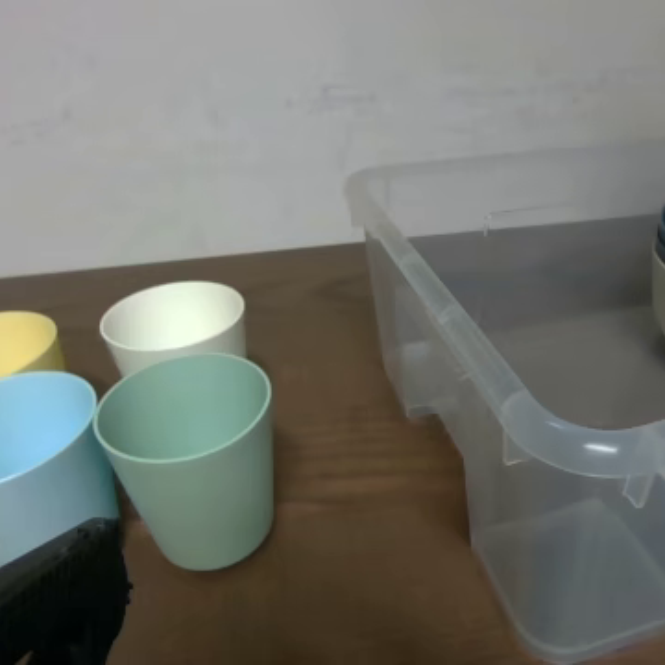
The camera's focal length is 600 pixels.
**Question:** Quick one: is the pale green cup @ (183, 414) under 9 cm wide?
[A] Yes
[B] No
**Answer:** [A]

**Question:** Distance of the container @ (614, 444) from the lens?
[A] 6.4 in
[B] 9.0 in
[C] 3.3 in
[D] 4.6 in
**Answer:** [A]

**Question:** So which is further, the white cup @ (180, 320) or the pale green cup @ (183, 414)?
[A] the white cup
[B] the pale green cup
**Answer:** [A]

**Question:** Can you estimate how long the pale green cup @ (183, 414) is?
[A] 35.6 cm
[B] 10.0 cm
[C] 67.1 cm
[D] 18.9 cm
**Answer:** [B]

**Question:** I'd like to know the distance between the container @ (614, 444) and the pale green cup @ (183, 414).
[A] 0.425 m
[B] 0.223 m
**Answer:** [B]

